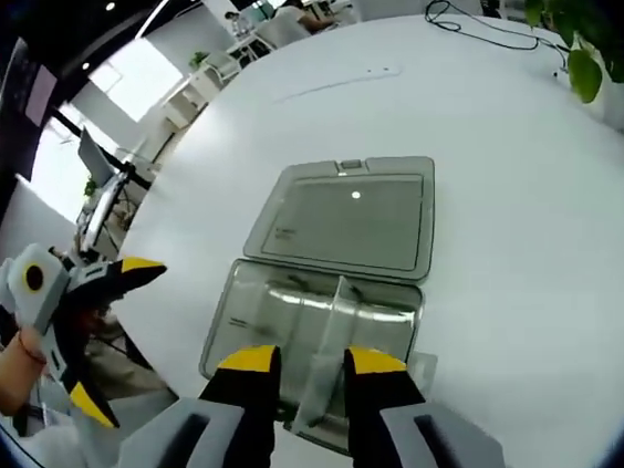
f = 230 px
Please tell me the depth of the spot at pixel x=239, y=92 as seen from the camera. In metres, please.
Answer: Depth: 0.661 metres.
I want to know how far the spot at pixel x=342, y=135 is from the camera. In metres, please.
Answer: Around 0.295 metres.
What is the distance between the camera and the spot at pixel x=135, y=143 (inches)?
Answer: Roughly 134.5 inches from the viewpoint.
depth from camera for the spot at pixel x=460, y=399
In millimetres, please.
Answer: It's about 109 millimetres away.
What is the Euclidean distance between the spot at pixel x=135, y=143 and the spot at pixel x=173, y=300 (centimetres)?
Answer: ~492.8 centimetres
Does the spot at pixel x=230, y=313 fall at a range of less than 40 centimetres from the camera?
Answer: Yep.
